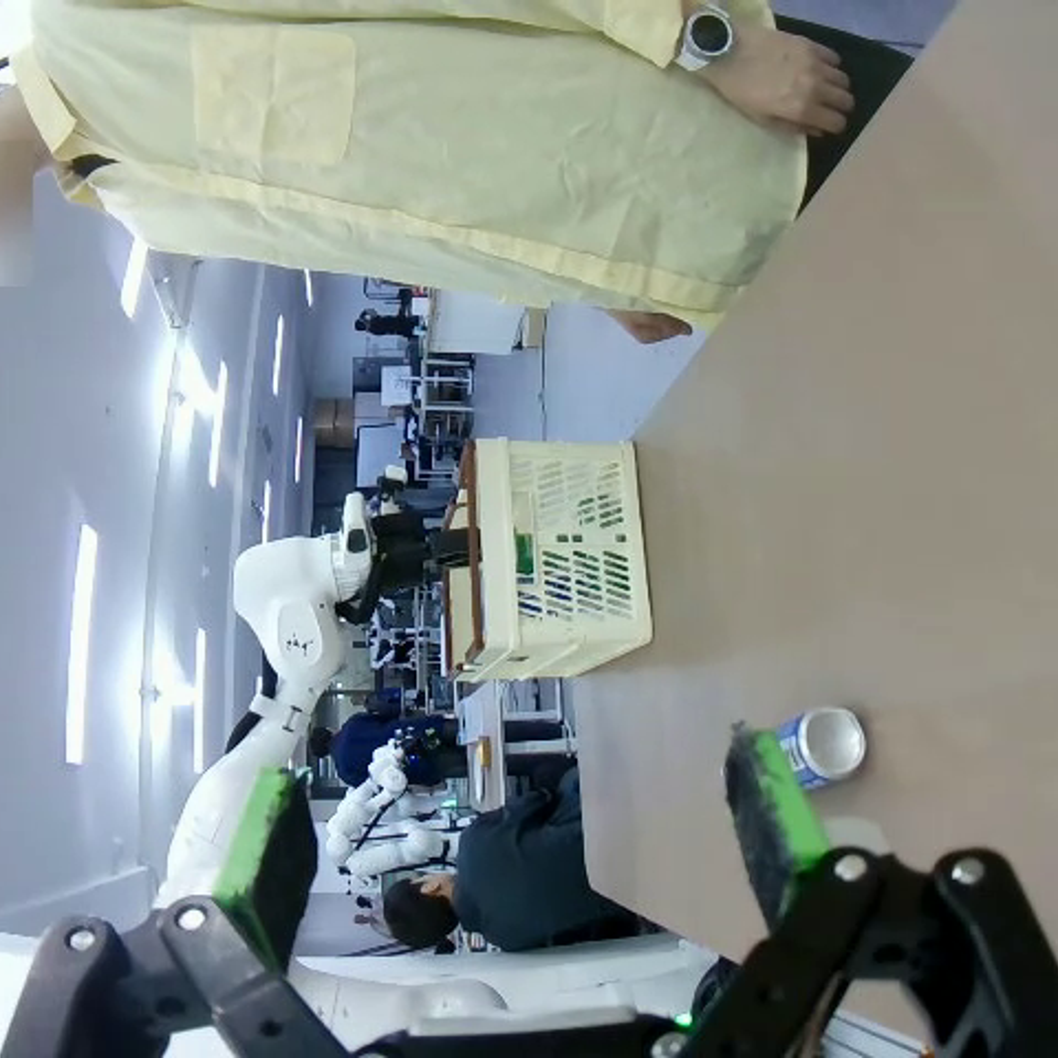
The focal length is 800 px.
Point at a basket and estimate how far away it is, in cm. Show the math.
Location: (556, 512)
Edge pixels: (472, 561), (644, 565)
Span in pixels = sqrt((644 - 472)^2 + (565 - 561)^2) = 172 px
Real span: about 18.6 cm
Distance from the camera = focal length * real span / span in pixels = 800 * 18.6 / 172 = 86.5 cm
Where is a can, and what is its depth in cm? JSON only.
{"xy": [825, 743], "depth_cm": 48.0}
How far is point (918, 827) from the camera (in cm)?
39.9
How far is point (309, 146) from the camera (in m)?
0.560
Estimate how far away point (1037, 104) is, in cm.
27.5
